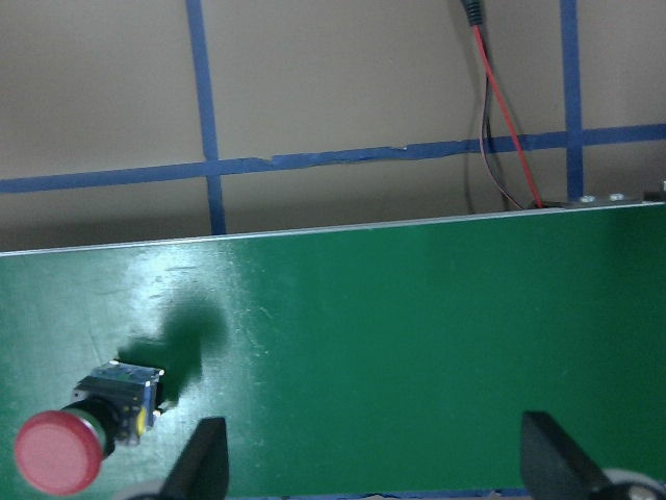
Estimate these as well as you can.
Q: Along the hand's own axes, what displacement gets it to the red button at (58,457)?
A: Left: 14.5 centimeters, then down: 5.0 centimeters, then forward: 6.6 centimeters.
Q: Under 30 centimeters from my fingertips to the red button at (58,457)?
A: Yes.
